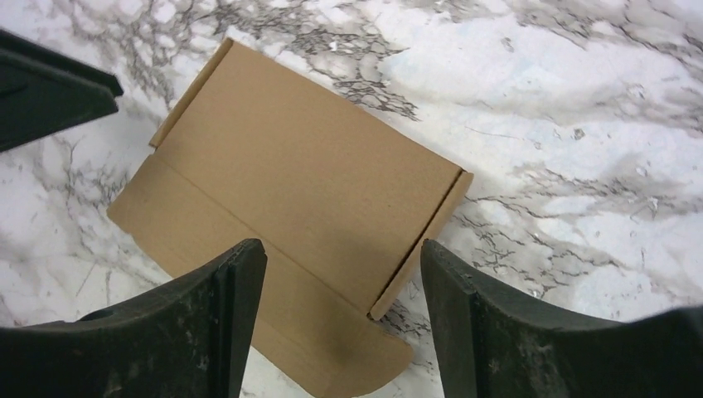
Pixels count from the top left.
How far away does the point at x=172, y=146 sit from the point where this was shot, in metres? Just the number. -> 0.230
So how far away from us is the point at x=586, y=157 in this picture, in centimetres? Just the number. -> 22.4
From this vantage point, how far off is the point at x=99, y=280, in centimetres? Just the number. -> 27.9
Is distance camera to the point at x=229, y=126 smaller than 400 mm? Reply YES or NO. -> YES
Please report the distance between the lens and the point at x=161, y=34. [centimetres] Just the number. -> 32.1
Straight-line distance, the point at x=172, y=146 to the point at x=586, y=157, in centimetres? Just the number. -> 26.2
